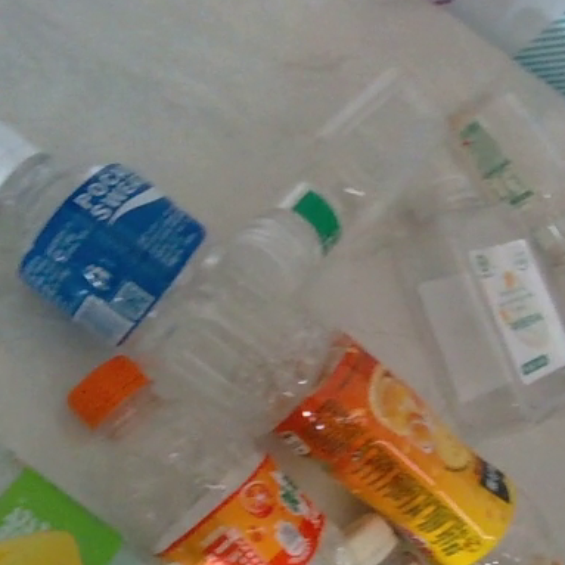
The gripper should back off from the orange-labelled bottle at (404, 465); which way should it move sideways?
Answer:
left
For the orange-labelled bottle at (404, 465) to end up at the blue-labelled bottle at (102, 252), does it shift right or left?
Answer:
left
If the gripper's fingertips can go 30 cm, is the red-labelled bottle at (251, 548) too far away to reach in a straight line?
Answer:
no
